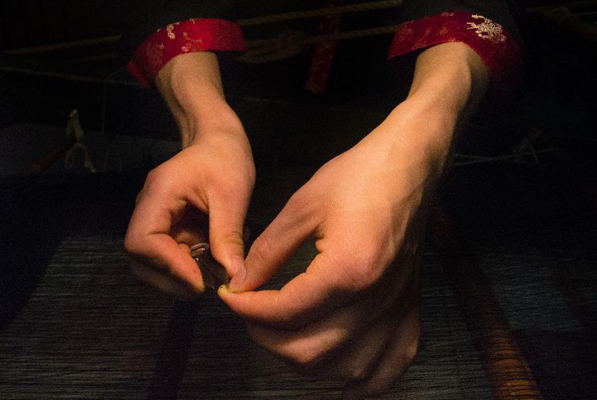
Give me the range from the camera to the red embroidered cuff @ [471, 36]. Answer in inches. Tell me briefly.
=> 16.9 inches, roughly.
